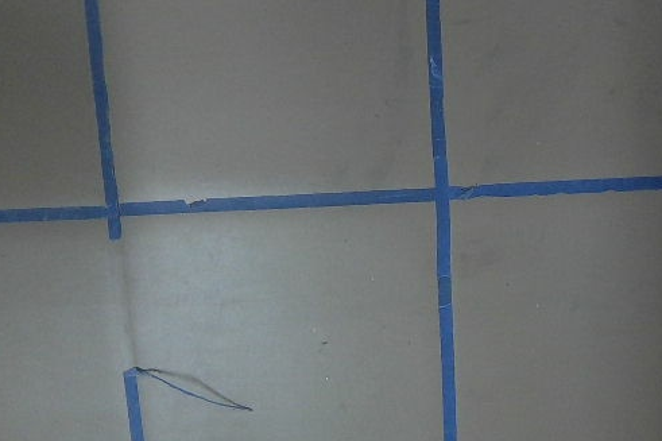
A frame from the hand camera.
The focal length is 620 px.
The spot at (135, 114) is 0 mm above the table.
